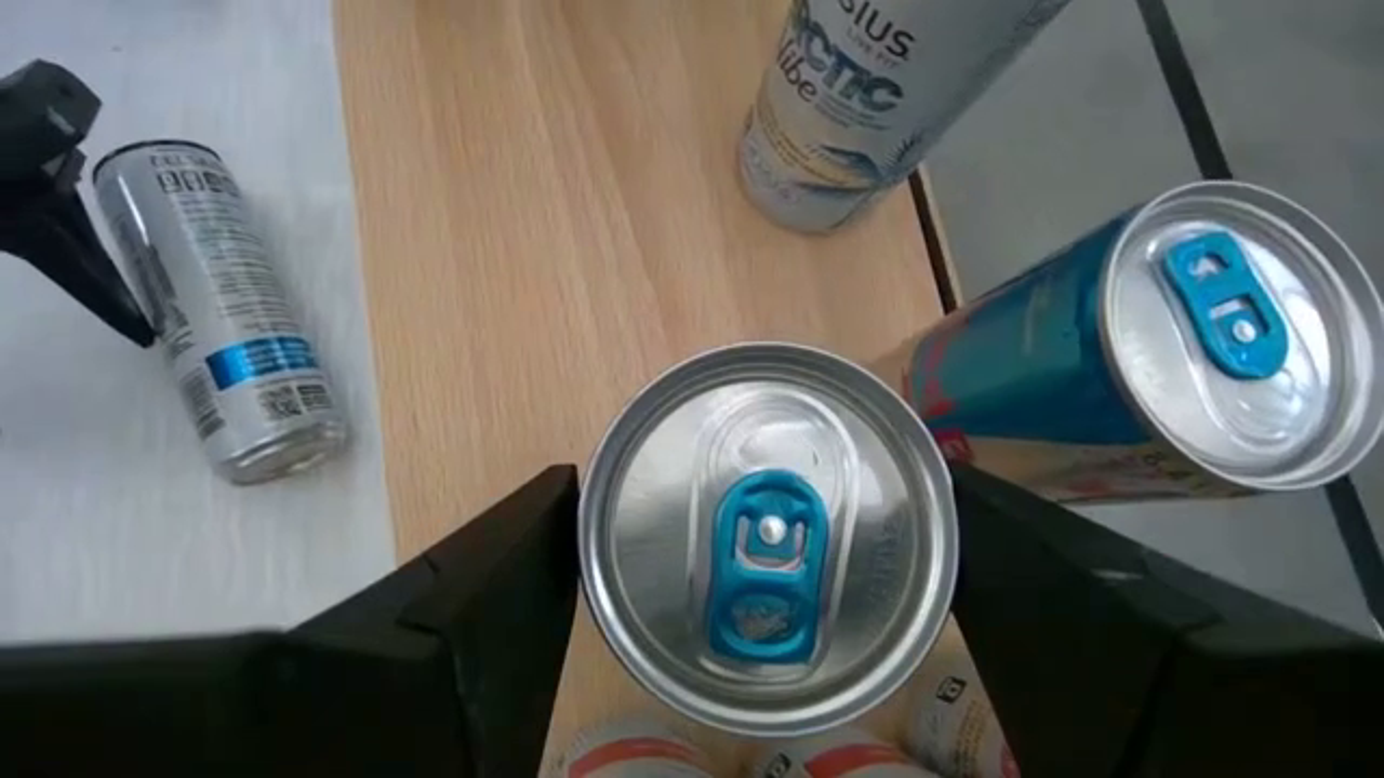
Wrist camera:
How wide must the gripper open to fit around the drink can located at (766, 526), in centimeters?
Around 5.1 cm
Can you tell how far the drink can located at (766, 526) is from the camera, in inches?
Around 3.7 in
